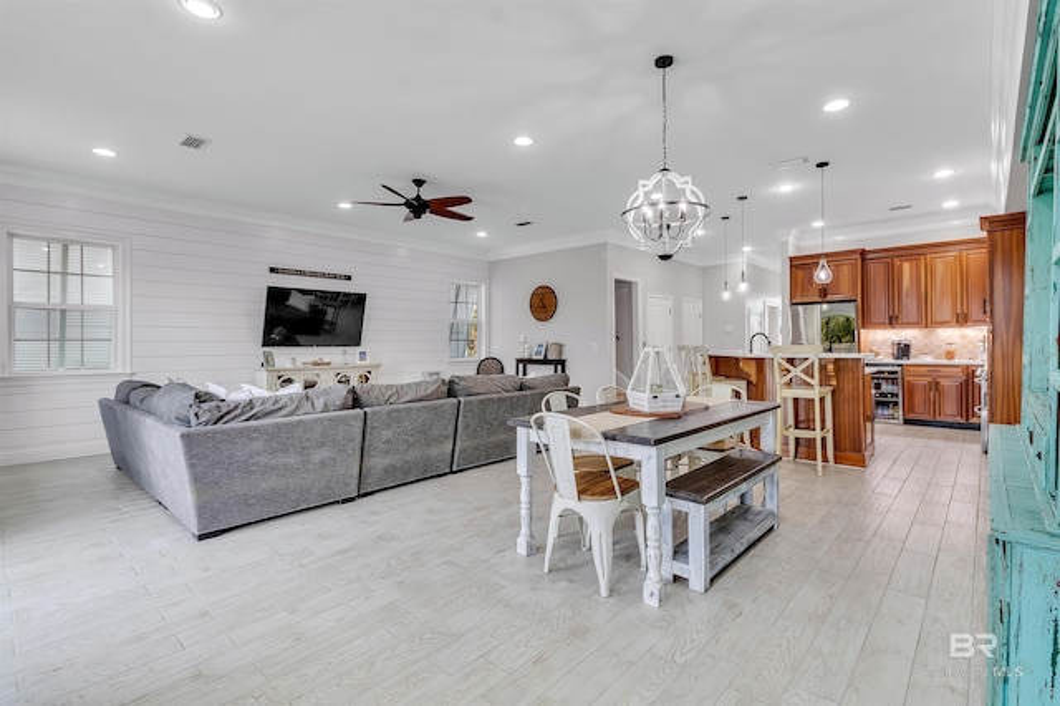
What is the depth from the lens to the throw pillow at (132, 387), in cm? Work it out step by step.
Edges: (115, 401), (151, 382)
Physical size across the view ≈ 33.4 cm
Size in the image = √((151 - 115)² + (401 - 382)²) = 41 px
Focal length ≈ 510 px
Depth = focal length · physical size / size in the image = 510 · 33.4 / 41 = 415.5 cm
